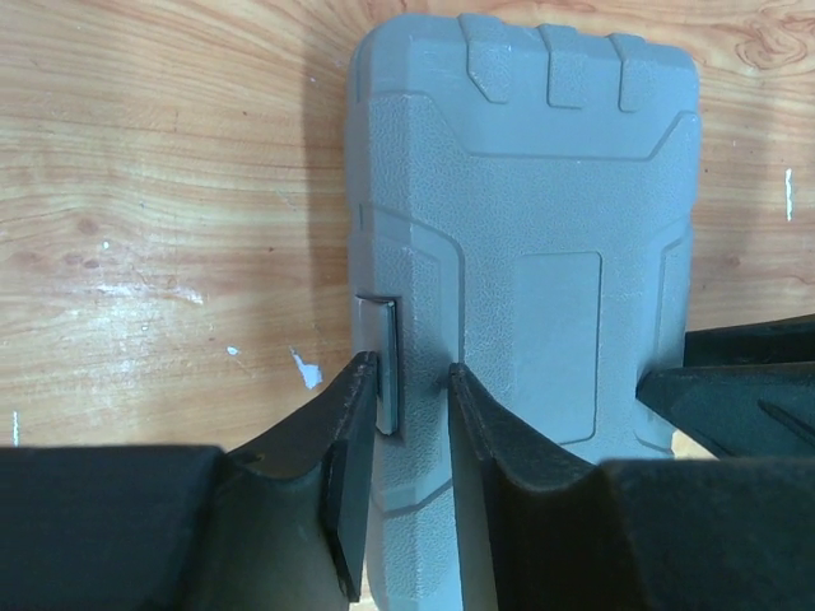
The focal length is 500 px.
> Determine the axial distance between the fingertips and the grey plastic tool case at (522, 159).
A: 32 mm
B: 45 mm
B
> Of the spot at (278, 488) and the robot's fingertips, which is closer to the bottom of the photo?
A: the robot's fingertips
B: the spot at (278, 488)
B
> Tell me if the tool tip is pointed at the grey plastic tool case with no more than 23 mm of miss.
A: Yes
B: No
B
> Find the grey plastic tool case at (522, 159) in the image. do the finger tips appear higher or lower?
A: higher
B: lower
B
